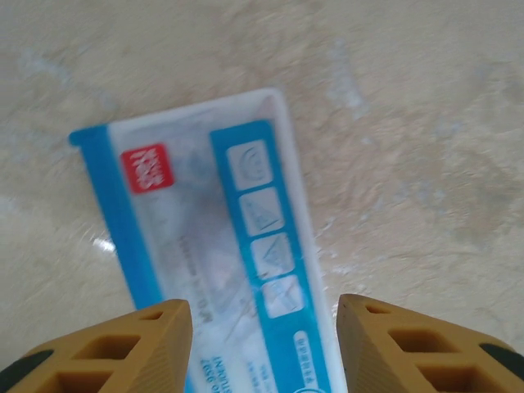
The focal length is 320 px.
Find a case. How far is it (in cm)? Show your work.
Pixel: (205, 237)
Edges: (126, 280), (313, 238)
Apparent span = √((313 − 126)² + (280 − 238)²) = 192 px
True span ≈ 8.4 cm
Depth = focal length × true span ÷ apparent span = 320 × 8.4 ÷ 192 = 14.0 cm
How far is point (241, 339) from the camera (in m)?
0.149
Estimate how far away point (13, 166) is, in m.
0.126
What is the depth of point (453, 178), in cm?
15.2
